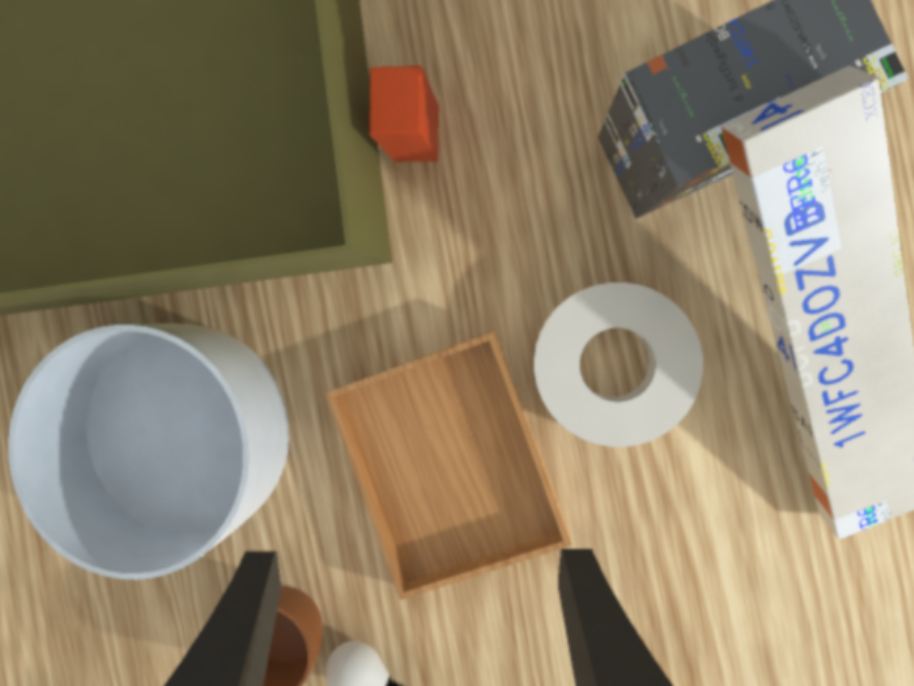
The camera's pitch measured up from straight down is 6 deg.
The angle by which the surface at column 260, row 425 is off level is 90 deg.
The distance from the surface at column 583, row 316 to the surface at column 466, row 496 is 10 centimeters.
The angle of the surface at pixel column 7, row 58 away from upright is 90 deg.
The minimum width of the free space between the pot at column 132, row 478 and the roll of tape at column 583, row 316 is 12 centimeters.
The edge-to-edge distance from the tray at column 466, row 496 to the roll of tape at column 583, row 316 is 1 centimeter.
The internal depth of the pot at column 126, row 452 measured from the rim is 5 centimeters.
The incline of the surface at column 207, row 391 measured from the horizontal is 0 deg.
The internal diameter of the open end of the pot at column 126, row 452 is 10 centimeters.
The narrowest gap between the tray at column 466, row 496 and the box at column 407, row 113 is 8 centimeters.
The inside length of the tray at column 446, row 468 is 9 centimeters.
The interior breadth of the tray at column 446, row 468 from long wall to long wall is 8 centimeters.
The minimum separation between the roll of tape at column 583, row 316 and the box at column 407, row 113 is 9 centimeters.
